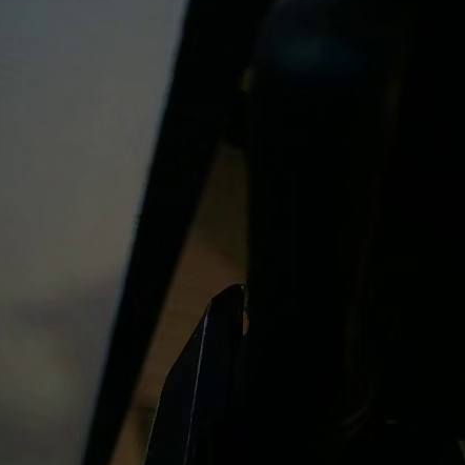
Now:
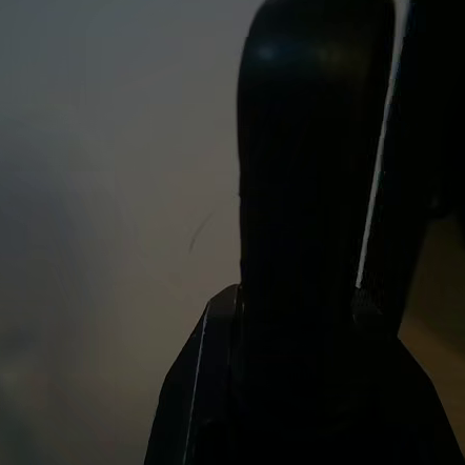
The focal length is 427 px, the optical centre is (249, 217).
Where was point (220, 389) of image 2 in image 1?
on the gripper
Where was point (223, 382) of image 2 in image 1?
on the gripper
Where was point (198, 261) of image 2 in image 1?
out of view
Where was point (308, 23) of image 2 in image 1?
on the gripper
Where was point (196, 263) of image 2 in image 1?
out of view
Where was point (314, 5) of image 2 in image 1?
on the gripper
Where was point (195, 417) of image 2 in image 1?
on the gripper
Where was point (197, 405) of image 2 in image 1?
on the gripper
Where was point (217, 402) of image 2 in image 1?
on the gripper
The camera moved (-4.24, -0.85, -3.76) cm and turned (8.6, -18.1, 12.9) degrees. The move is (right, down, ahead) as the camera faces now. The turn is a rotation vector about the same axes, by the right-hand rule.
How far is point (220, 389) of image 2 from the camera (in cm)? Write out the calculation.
In image 1: it moves with the camera, so can't triangulate
Estimated depth: about 6.6 cm
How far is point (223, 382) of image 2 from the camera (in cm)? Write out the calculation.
In image 1: it moves with the camera, so can't triangulate
Estimated depth: about 6.7 cm
